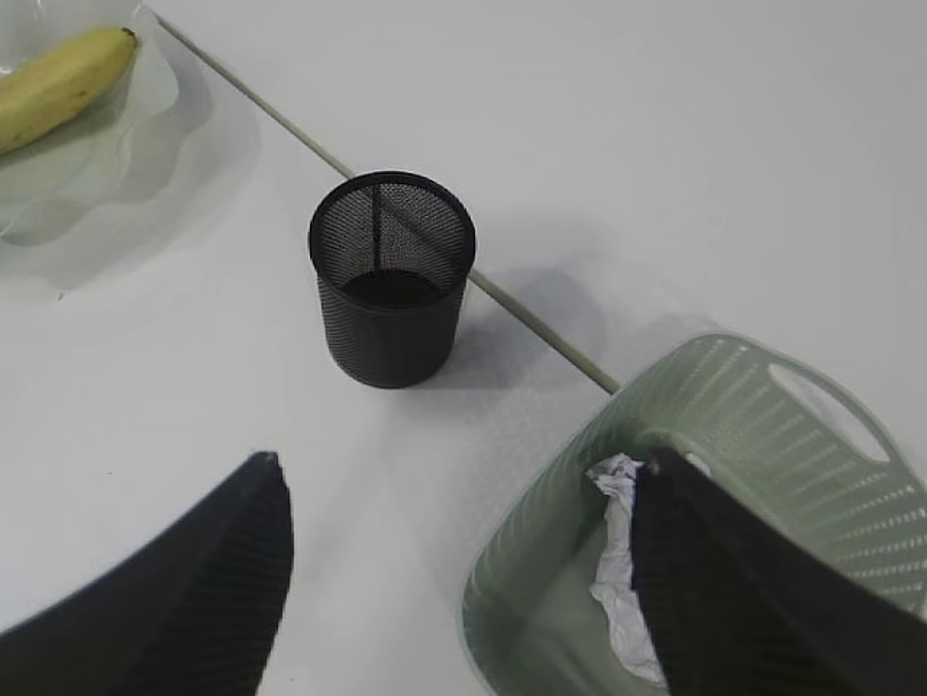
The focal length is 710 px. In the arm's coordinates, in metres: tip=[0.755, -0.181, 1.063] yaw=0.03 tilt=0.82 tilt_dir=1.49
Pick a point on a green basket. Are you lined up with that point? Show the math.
Green basket: at (719, 399)
Where the gripper would land if lowered straight down: (391, 567)
Error right in the picture ≈ 0.179 m
Error up in the picture ≈ 0.085 m
Picture right, in the arm's axes = (cos(yaw), sin(yaw)) = (cos(0.03), sin(0.03)) = (1.000, 0.030)
Picture up, in the arm's axes = (-sin(yaw), cos(yaw)) = (-0.030, 1.000)
Move = error right · picture right + error up · picture up = 0.179 · (1.000, 0.030) + 0.085 · (-0.030, 1.000) = (0.176, 0.090) m
Goal = tip + move = (0.755, -0.181) + (0.176, 0.090) = (0.931, -0.091) m
Distance to move = √(0.176² + 0.090²) = 0.198 m
Lined up (within 0.02 m)? 0.198 ≥ 0.02, so no
